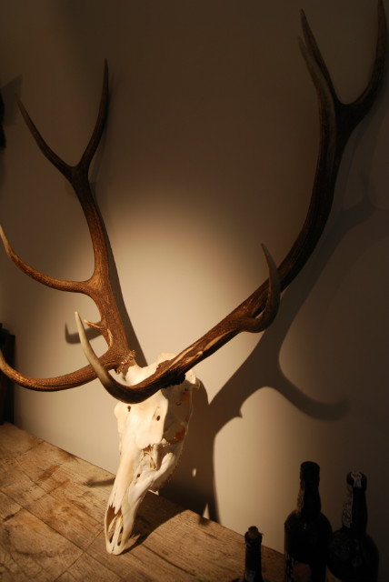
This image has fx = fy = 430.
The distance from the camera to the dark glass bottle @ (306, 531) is seven hundred twenty-three millimetres.
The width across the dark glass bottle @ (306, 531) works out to seventy-seven millimetres.
